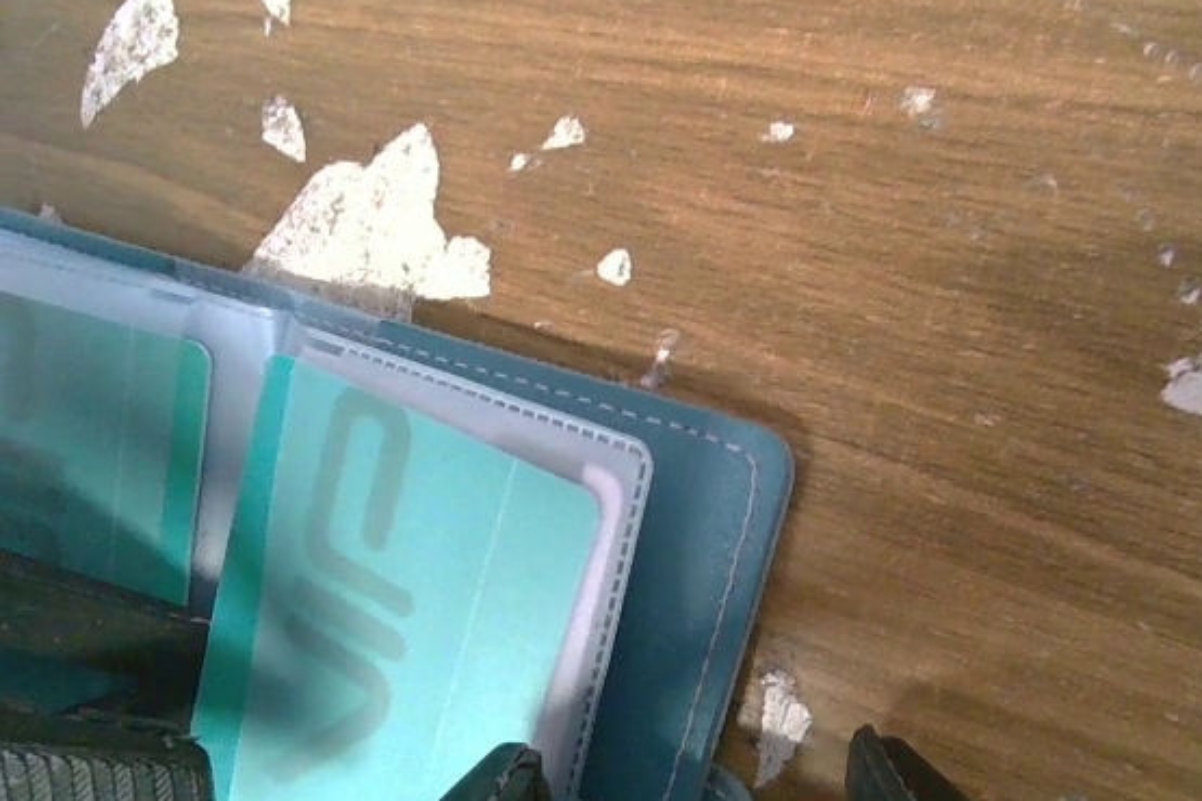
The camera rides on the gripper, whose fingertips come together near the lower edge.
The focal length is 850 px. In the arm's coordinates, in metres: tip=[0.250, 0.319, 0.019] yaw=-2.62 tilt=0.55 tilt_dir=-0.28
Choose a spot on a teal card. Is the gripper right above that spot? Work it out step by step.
Teal card: pixel (406, 561)
Going straight down, the gripper lands at: (705, 786)
Offset right in the image ≈ -0.036 m
Offset up in the image ≈ 0.025 m
Image right, in the arm's axes = (cos(yaw), sin(yaw)) = (cos(-2.62), sin(-2.62)) = (-0.867, -0.498)
Image up, in the arm's axes = (-sin(yaw), cos(yaw)) = (0.498, -0.867)
Move = offset right × image right + offset up × image up = -0.036 × (-0.867, -0.498) + 0.025 × (0.498, -0.867) = (0.044, -0.004) m
Goal = tip + move = (0.250, 0.319) + (0.044, -0.004) = (0.294, 0.315) m
Distance to move = √(0.044² + (-0.004)²) = 0.044 m
Lined up (within 0.02 m)? 0.044 ≥ 0.02, so no
